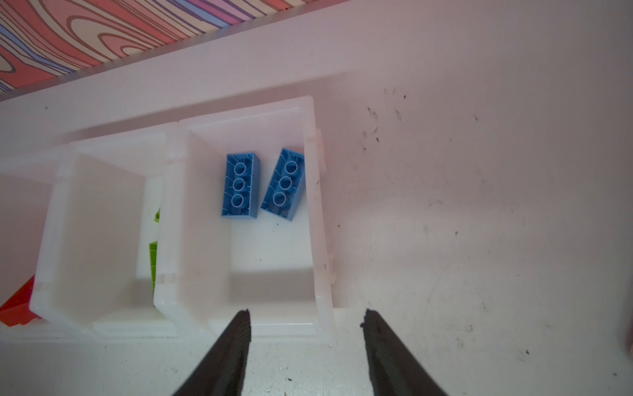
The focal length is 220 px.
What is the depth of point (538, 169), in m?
0.204
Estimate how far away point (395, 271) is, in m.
0.209
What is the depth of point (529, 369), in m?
0.176
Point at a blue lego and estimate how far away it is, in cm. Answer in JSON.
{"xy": [240, 180], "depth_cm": 23.1}
